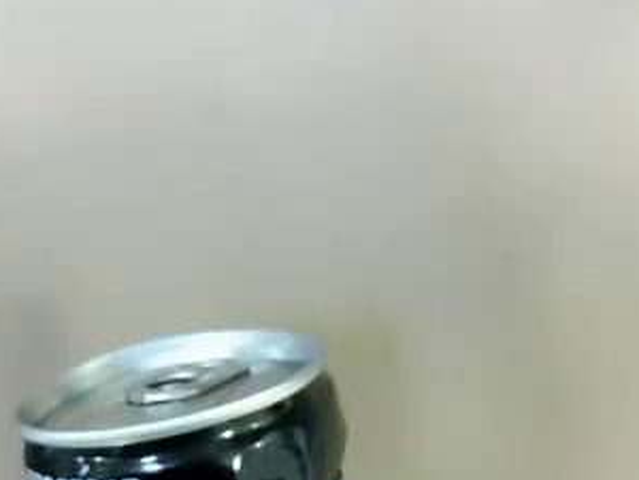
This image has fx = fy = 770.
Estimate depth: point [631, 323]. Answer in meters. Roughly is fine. About 0.20 m.
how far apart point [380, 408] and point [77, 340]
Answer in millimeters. About 85 mm.
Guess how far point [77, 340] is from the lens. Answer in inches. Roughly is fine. About 8 in.
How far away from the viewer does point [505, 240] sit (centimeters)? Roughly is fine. About 20 cm.
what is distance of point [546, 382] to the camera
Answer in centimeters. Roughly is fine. About 21 cm.
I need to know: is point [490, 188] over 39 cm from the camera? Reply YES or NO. NO.
